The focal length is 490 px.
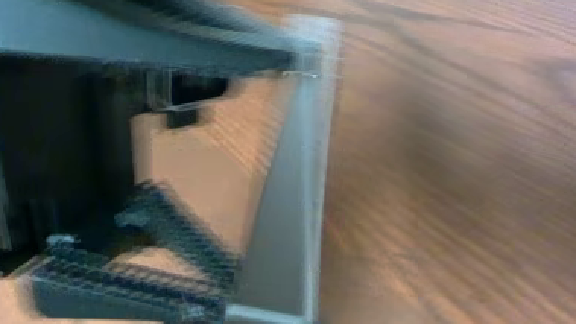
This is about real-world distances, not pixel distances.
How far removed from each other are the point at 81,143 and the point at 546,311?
331 millimetres

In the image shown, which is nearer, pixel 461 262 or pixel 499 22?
pixel 461 262

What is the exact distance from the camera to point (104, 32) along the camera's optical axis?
106 mm

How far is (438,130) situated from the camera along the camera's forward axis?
48.3 centimetres

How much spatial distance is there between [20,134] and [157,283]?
0.201ft

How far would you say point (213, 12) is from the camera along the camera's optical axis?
13.0cm

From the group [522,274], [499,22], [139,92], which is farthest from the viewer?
[499,22]

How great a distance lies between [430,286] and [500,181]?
109 millimetres

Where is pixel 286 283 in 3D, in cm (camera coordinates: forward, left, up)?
(8.0, 0.0, -2.0)

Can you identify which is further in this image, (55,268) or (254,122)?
(254,122)

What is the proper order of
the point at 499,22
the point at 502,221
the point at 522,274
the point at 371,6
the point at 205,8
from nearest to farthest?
the point at 205,8, the point at 522,274, the point at 502,221, the point at 499,22, the point at 371,6

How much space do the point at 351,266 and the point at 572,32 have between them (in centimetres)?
30.7

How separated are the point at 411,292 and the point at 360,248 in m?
0.06

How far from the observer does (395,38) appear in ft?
1.90

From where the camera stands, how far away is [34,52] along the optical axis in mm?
107

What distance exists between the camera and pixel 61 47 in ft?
0.35

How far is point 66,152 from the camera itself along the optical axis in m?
0.16

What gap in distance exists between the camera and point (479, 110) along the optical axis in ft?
1.58

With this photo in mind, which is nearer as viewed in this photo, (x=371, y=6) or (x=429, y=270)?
(x=429, y=270)

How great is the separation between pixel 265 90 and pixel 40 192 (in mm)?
463

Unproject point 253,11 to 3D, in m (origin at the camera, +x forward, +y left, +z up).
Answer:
(0.718, 0.053, 0.217)

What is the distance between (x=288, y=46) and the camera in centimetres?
11.7

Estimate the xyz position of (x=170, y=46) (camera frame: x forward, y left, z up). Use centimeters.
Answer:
(10.8, 2.6, 2.6)
